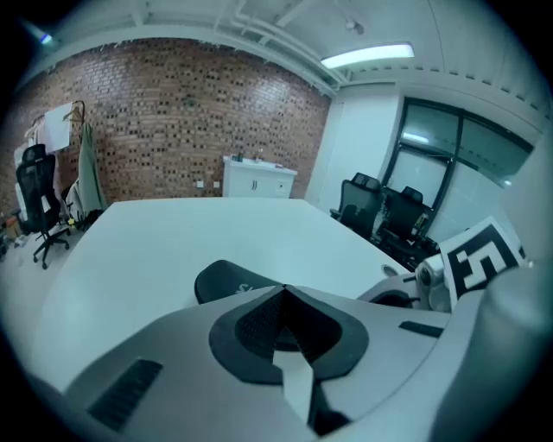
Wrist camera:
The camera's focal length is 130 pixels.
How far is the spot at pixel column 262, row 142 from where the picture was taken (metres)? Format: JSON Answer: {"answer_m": 1.83}
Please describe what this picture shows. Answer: The picture shows a wide-angle view from a gripper above a large white table, in a room with a patterned brick wall, office chairs and glass panels.
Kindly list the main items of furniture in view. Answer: A white table, a white cabinet, several black office chairs and a rack of hanging clothes are in view.
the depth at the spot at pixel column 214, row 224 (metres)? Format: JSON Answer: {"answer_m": 0.31}
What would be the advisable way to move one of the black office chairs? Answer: Roll it gently by its backrest.
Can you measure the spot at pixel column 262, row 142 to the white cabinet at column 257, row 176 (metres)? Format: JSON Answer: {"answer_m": 0.68}
